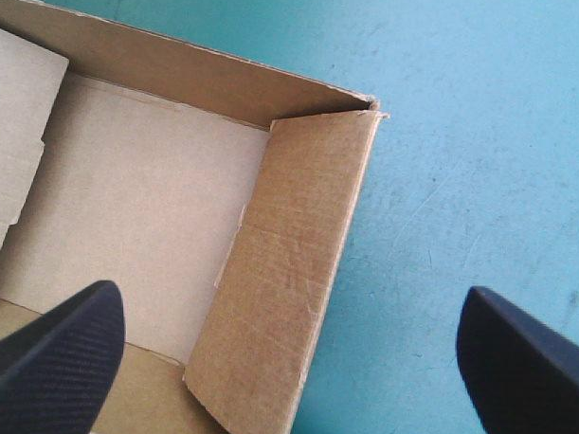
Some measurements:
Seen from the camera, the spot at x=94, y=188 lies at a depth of 342 millimeters.
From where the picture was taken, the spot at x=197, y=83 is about 289 millimeters away.
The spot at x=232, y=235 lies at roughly 336 millimeters from the camera.
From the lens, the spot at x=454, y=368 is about 321 millimeters away.
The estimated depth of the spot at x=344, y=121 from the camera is 237 millimeters.
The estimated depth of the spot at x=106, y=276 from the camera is 334 millimeters.
